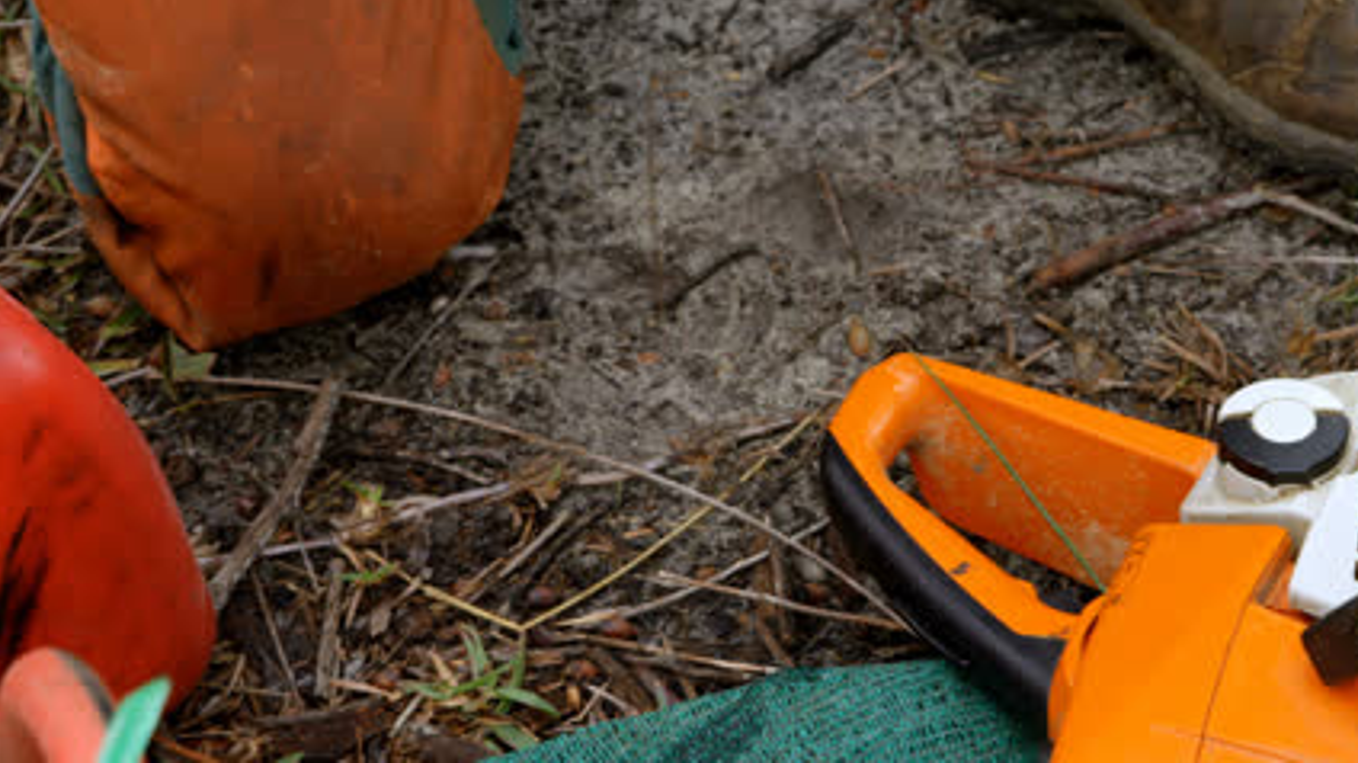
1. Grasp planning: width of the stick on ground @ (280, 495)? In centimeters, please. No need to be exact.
1 cm.
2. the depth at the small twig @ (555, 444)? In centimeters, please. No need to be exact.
76 cm.
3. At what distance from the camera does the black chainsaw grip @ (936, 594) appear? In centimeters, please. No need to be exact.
63 cm.
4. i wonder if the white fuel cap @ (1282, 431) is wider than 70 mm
No.
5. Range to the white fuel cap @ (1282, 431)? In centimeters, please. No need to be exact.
55 cm.
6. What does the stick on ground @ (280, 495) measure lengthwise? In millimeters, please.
106 mm.
